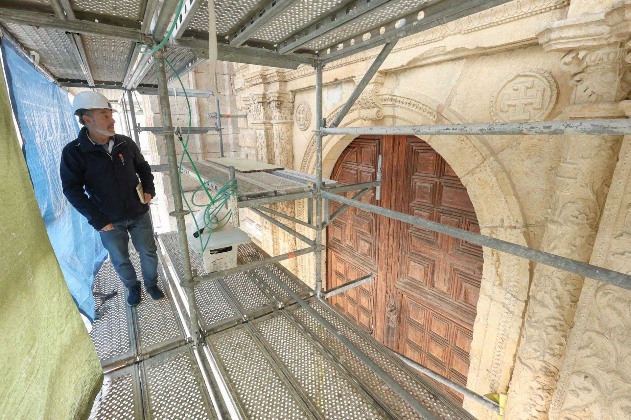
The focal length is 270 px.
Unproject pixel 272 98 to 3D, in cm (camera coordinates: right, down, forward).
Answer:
(-69, -179, 434)

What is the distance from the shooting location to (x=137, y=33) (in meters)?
1.44

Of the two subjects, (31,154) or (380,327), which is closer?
(31,154)

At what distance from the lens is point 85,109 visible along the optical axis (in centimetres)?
204

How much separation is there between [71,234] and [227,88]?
5.04 meters

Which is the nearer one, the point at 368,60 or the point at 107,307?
the point at 107,307

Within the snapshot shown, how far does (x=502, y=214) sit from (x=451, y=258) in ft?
2.68

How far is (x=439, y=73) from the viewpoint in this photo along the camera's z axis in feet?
7.92

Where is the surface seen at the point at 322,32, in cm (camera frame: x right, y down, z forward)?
(4, -101, 154)

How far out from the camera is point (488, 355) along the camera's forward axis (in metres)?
2.40

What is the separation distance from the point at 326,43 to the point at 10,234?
205 cm

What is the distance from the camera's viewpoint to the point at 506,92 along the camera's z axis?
200 centimetres

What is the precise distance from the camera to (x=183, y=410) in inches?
58.5

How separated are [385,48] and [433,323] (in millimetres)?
2886

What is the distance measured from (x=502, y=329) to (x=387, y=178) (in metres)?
1.89

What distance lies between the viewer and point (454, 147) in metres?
2.34

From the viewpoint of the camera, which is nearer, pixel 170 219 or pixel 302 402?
pixel 302 402

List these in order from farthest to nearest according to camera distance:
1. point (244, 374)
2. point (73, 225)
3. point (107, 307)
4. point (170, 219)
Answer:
point (170, 219) → point (73, 225) → point (107, 307) → point (244, 374)

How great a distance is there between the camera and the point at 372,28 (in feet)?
5.58

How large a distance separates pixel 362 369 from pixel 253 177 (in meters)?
1.93

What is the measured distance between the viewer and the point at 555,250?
1.79 meters

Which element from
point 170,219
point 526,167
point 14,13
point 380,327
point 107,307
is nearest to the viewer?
point 14,13

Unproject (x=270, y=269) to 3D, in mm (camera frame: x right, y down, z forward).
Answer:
(-504, 661, 3012)
